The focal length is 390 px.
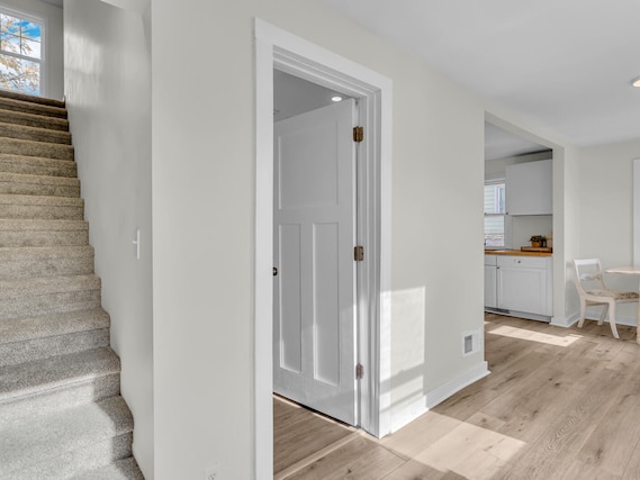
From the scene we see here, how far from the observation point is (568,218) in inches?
203

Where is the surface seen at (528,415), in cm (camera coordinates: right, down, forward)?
(135, 115, 262)

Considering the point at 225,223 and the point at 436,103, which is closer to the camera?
the point at 225,223

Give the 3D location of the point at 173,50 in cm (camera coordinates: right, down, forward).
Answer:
(-54, -70, 144)

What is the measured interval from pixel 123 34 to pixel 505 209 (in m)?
5.62

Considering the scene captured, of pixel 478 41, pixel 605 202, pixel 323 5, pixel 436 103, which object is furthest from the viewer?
pixel 605 202

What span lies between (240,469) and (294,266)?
1.41 m

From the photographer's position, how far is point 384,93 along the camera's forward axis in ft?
7.65

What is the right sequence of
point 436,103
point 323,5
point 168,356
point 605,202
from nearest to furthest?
point 168,356 → point 323,5 → point 436,103 → point 605,202

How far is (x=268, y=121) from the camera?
173 cm

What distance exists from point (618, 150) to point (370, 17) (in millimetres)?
4656

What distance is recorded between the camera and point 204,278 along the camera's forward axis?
5.03 ft

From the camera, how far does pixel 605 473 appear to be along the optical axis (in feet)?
6.53

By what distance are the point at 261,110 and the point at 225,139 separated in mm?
234

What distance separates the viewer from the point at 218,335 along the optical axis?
1.58m

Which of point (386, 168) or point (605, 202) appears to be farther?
point (605, 202)

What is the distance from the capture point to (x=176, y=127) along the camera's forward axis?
56.7 inches

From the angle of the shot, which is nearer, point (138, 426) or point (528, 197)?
point (138, 426)

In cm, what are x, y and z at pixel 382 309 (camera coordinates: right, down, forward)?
(37, 42, 236)

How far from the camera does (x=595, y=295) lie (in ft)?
15.6

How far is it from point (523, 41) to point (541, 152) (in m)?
3.97

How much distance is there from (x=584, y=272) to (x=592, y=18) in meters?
4.19

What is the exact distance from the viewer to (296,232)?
110 inches
